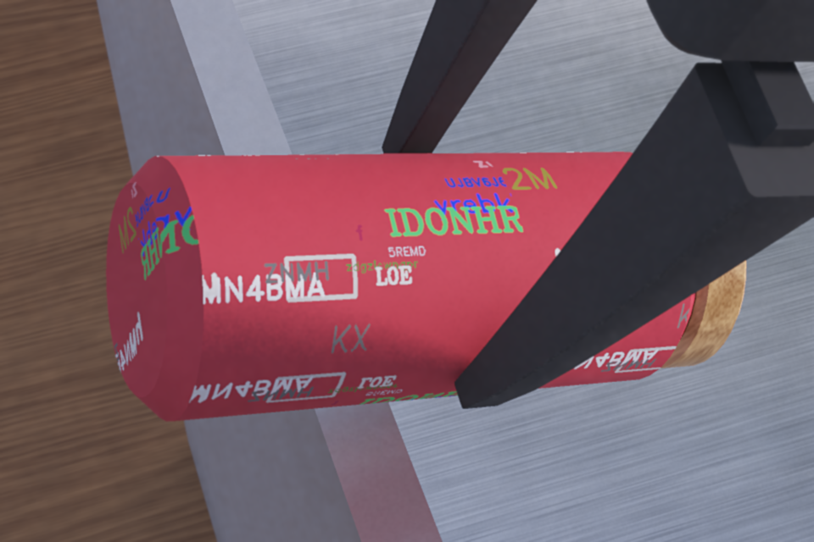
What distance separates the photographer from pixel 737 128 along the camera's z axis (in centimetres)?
25.7

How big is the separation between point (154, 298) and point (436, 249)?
2.52 inches

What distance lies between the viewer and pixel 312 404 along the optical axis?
13.79 inches

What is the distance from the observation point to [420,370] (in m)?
0.351

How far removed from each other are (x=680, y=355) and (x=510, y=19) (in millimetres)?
104

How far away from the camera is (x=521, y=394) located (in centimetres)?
34.7

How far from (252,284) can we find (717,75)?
0.112m

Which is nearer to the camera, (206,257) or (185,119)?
(206,257)

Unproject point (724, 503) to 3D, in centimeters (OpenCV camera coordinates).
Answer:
(11.6, 8.5, 55.5)

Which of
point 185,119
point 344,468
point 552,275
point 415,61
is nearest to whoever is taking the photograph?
point 552,275

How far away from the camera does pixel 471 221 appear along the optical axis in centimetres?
35.1

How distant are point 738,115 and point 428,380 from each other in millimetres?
121

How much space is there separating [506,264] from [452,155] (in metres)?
0.035

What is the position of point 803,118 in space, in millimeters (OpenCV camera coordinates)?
(67, -26, 256)

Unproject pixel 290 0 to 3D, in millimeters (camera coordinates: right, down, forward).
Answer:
(-55, -128, 717)

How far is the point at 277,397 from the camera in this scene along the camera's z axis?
341 mm

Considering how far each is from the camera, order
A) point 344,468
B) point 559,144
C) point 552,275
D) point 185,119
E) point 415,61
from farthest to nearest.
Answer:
point 559,144 > point 185,119 > point 344,468 > point 415,61 > point 552,275

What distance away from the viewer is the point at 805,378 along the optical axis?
0.589 metres

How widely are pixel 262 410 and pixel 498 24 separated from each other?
103 mm

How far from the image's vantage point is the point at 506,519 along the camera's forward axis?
0.550m

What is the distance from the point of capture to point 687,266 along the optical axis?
0.276m
